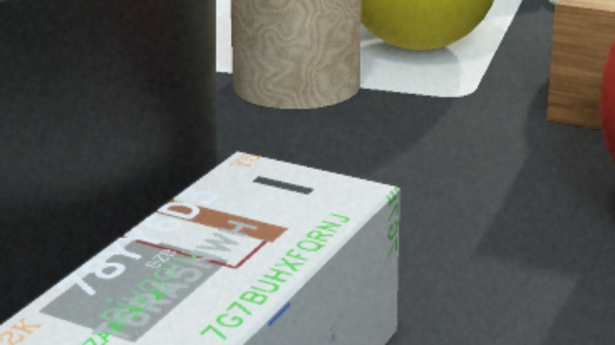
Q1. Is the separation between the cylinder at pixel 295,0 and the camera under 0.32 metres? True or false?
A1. false

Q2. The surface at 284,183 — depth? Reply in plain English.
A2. From the lens, the surface at 284,183 is about 0.292 metres away.

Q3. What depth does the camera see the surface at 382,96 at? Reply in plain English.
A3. In camera coordinates, the surface at 382,96 has a depth of 0.448 metres.

